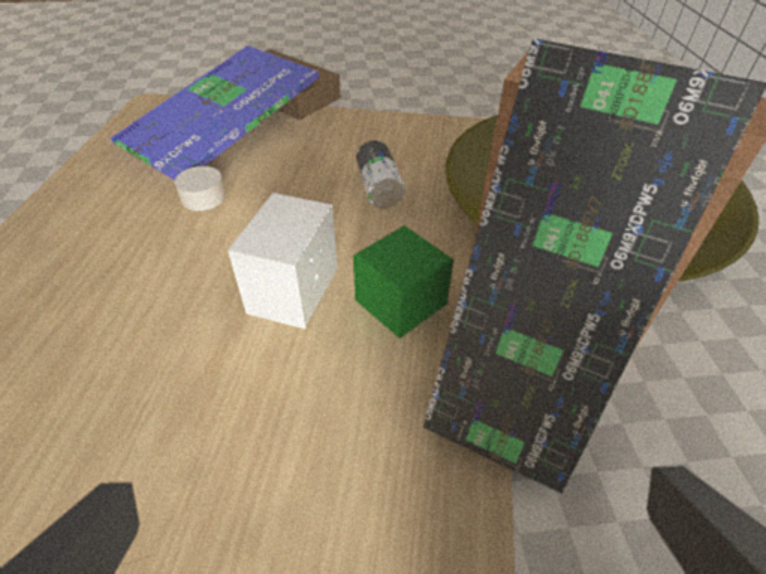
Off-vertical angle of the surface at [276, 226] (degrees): 90
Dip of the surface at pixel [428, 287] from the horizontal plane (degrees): 90
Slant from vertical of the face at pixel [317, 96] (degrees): 1
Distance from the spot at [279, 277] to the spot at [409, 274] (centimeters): 8.3
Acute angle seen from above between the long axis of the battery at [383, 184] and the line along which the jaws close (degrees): 79
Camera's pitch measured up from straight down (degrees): 43
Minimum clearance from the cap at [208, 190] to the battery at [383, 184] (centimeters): 12.3
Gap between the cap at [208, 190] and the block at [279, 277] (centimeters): 9.4
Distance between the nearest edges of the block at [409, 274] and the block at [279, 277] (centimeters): 2.5
